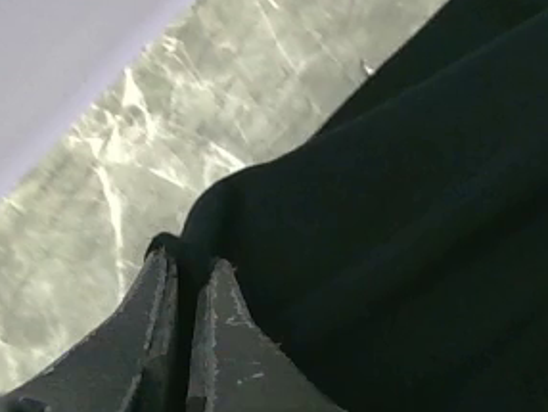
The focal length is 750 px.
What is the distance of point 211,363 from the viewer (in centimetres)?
9.1

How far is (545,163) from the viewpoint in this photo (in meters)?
0.24

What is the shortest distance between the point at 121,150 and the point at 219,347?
0.21 meters

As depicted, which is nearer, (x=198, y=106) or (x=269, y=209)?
(x=269, y=209)

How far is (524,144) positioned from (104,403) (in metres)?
0.20

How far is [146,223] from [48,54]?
0.260 feet

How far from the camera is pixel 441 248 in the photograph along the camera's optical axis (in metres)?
0.23

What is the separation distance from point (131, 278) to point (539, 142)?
14.7 centimetres

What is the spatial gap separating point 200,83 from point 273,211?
0.10 metres

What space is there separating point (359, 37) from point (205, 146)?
0.239ft

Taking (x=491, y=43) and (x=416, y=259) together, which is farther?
(x=491, y=43)

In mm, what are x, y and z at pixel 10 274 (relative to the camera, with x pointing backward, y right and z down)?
(-285, -102, 27)

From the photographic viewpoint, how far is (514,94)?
24.7 centimetres

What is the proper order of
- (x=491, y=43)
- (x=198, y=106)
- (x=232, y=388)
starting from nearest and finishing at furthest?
(x=232, y=388), (x=491, y=43), (x=198, y=106)

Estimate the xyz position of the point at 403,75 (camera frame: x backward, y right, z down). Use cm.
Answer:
(-27.8, 4.7, -4.8)

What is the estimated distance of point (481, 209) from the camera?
235 mm

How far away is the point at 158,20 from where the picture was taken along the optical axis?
1.048 feet

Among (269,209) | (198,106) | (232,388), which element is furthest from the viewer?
(198,106)

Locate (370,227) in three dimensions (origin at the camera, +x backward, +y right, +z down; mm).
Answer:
(-231, 29, 6)

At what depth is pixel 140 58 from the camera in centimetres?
31.3

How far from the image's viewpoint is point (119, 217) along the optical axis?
28.4 cm

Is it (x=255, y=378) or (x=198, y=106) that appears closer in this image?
(x=255, y=378)

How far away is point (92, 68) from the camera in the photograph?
1.025 feet
